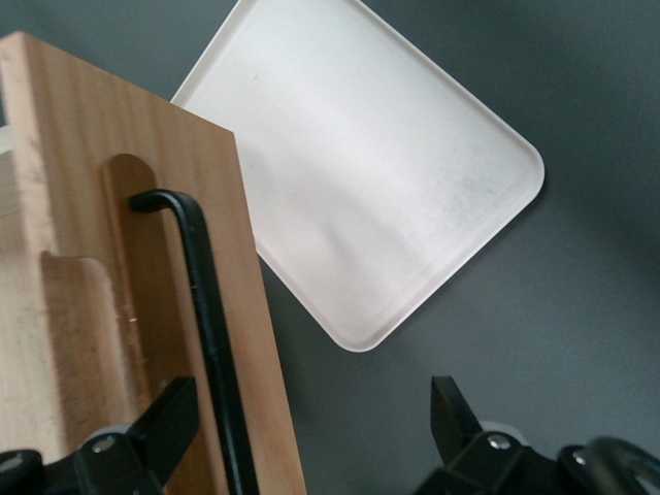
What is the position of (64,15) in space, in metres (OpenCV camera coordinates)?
(-0.382, -0.328, 0.556)

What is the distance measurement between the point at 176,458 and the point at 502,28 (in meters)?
0.410

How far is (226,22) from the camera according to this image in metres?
0.453

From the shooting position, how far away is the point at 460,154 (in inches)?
14.90

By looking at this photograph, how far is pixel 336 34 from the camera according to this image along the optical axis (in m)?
0.416

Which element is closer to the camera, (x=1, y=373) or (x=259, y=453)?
(x=259, y=453)

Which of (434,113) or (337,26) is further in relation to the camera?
(337,26)

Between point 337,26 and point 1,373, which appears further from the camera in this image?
point 337,26

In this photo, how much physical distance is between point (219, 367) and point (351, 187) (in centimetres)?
29.8

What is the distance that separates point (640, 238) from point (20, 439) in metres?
0.478

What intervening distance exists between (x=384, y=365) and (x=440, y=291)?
0.326 ft

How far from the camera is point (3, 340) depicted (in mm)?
251

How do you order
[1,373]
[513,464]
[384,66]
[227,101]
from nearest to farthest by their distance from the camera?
[513,464] → [1,373] → [384,66] → [227,101]

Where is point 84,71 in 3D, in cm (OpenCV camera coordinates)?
(-10.5, -7.4, 16.4)

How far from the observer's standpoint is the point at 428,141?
389mm

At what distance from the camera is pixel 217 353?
14.9 cm

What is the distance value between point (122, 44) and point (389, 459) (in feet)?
1.998

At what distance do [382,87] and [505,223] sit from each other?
18.2cm

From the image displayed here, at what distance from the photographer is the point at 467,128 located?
37.5 cm

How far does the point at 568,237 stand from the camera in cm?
35.0

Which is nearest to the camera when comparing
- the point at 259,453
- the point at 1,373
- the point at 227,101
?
the point at 259,453

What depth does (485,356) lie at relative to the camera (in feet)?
1.247

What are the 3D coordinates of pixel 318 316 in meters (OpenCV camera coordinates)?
(-0.018, 0.075, 0.437)
